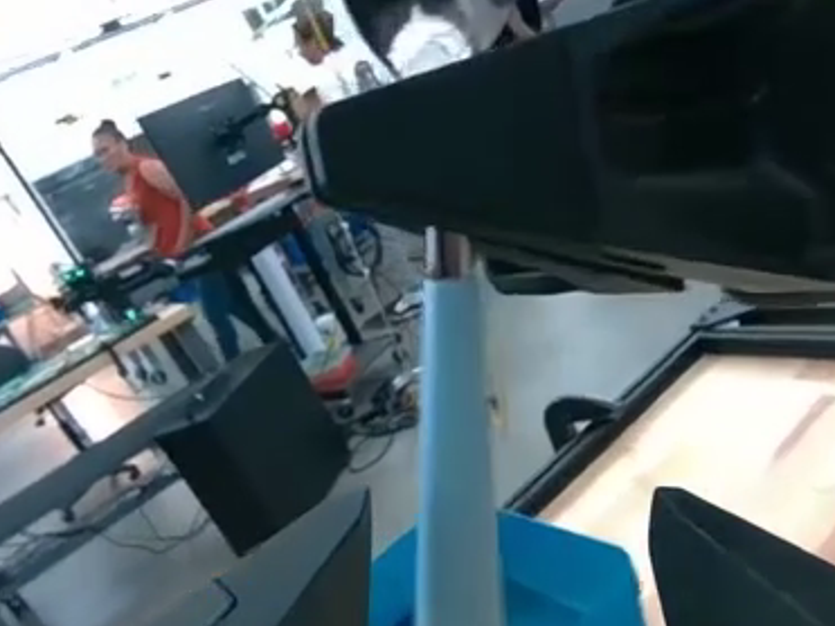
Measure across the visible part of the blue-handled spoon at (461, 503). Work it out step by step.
Physical size ≈ 1.2 cm
Endpoints: (419, 506), (495, 502)
Size in pixels = sqrt((495 - 419)^2 + (506 - 502)^2) = 76 px
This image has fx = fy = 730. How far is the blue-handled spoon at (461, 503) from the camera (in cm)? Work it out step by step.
Distance = focal length * physical size / size in pixels = 730 * 1.2 / 76 = 11.5 cm
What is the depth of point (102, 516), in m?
3.112
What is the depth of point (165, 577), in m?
2.771
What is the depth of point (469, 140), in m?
0.095
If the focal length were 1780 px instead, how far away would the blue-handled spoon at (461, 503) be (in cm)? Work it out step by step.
Distance = focal length * physical size / size in pixels = 1780 * 1.2 / 76 = 28.1 cm
